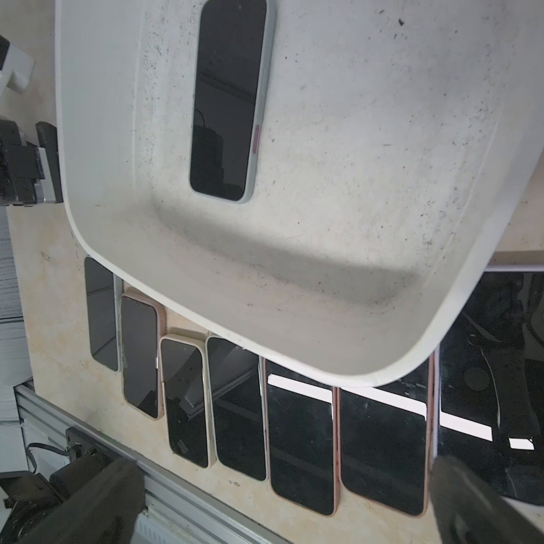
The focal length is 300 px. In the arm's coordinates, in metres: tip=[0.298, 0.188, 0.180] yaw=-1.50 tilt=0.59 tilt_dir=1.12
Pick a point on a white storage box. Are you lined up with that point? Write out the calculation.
White storage box: at (330, 273)
Going straight down, the gripper lands at: (375, 346)
Gap right in the picture: about -0.052 m
Gap up in the picture: about 0.030 m
Picture right, in the arm's axes = (cos(yaw), sin(yaw)) = (cos(-1.50), sin(-1.50)) = (0.071, -0.997)
Picture up, in the arm's axes = (-sin(yaw), cos(yaw)) = (0.997, 0.071)
Move = gap right * picture right + gap up * picture up = -0.052 * (0.071, -0.997) + 0.030 * (0.997, 0.071) = (0.026, 0.054) m
New position = tip + move = (0.298, 0.188) + (0.026, 0.054) = (0.324, 0.242) m
Distance to move = sqrt(0.026^2 + 0.054^2) = 0.060 m
Lined up (within 0.02 m)? 0.060 >= 0.02, so no
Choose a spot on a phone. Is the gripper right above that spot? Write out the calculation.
Phone: at (236, 23)
Going straight down, the gripper lands at: (375, 346)
Gap right in the picture: about -0.137 m
Gap up in the picture: about 0.216 m
Picture right, in the arm's axes = (cos(yaw), sin(yaw)) = (cos(-1.50), sin(-1.50)) = (0.071, -0.997)
Picture up, in the arm's axes = (-sin(yaw), cos(yaw)) = (0.997, 0.071)
Move = gap right * picture right + gap up * picture up = -0.137 * (0.071, -0.997) + 0.216 * (0.997, 0.071) = (0.206, 0.152) m
New position = tip + move = (0.298, 0.188) + (0.206, 0.152) = (0.504, 0.340) m
Distance to move = sqrt(0.206^2 + 0.152^2) = 0.256 m
Lined up (within 0.02 m)? 0.256 >= 0.02, so no
